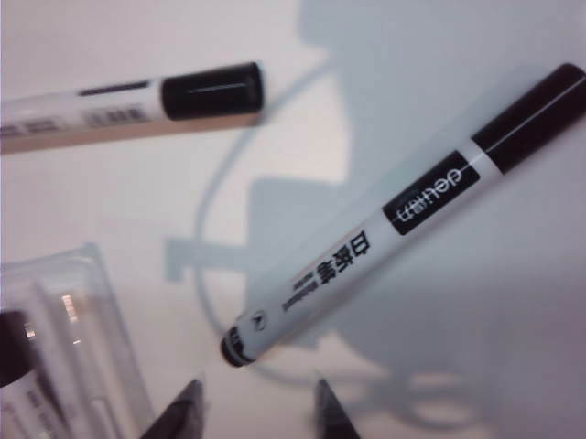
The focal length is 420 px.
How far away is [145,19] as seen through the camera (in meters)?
0.150

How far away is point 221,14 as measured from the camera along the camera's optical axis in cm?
14.3

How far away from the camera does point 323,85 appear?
13.9 cm

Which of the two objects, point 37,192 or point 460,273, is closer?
point 460,273

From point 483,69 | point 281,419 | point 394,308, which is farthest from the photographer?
point 281,419

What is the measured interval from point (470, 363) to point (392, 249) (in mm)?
52

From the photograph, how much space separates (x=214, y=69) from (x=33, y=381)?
0.494 ft

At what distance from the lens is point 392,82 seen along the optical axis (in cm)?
13.4

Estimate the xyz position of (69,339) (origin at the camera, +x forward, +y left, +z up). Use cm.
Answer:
(18.3, 10.0, -5.3)

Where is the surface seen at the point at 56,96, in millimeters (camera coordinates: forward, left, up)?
(152, 88, 44)

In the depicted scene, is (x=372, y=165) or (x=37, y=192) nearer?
(x=372, y=165)

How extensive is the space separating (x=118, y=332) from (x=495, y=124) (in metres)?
0.165

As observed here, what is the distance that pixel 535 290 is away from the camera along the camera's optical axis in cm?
13.6

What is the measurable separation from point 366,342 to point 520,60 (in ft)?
0.346

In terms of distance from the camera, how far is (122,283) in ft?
0.569

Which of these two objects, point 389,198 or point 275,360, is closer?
point 389,198

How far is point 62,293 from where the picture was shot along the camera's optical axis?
0.181m

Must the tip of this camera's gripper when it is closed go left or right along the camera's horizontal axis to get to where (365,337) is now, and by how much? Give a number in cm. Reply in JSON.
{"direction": "right", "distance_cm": 3.4}

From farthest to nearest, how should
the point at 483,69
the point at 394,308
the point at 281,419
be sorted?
the point at 281,419
the point at 394,308
the point at 483,69

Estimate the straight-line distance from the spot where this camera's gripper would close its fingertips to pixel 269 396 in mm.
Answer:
81

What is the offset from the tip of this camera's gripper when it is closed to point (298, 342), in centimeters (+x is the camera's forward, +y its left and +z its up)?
(6.5, -0.9, -1.1)

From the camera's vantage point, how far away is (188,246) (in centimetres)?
16.3

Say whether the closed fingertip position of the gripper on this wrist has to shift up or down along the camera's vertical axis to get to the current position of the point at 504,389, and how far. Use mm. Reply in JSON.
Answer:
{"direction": "down", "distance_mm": 22}

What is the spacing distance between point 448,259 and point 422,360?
3.9 centimetres

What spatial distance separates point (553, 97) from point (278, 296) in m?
0.105

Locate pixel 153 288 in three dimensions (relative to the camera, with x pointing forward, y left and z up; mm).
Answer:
(171, 59, -29)

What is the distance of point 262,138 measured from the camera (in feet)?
0.484
